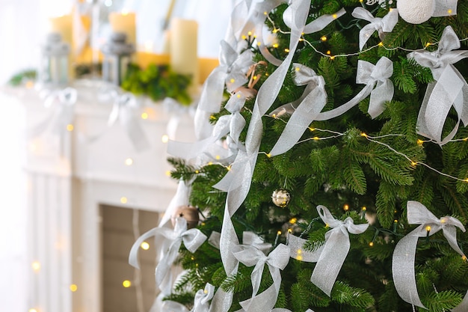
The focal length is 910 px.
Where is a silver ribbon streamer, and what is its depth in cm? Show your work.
Location: (442, 87)
Opposite edges: (438, 143), (447, 26)
Size in the image = √((447 - 438)² + (143 - 26)²) = 117 px
Physical size ≈ 21.2 cm
Depth = focal length · physical size / size in the image = 910 · 21.2 / 117 = 164.9 cm
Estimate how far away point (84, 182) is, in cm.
302.5
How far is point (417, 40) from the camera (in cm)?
170.5
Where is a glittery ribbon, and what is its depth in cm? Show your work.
Location: (410, 247)
Opposite edges: (398, 294), (433, 215)
Size in the image = √((433 - 398)² + (294 - 215)²) = 86 px
Physical size ≈ 15.9 cm
Depth = focal length · physical size / size in the image = 910 · 15.9 / 86 = 168.2 cm
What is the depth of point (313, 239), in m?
1.732
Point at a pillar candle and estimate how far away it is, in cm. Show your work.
Location: (185, 49)
Opposite edges: (181, 19), (192, 90)
Size in the image = √((192 - 181)² + (90 - 19)²) = 72 px
Physical size ≈ 21.4 cm
Depth = focal length · physical size / size in the image = 910 · 21.4 / 72 = 270.5 cm
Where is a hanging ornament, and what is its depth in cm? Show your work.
Location: (187, 215)
Opposite edges: (173, 213), (199, 218)
Size in the image = √((199 - 173)² + (218 - 213)²) = 26 px
Physical size ≈ 5.7 cm
Depth = focal length · physical size / size in the image = 910 · 5.7 / 26 = 199.5 cm
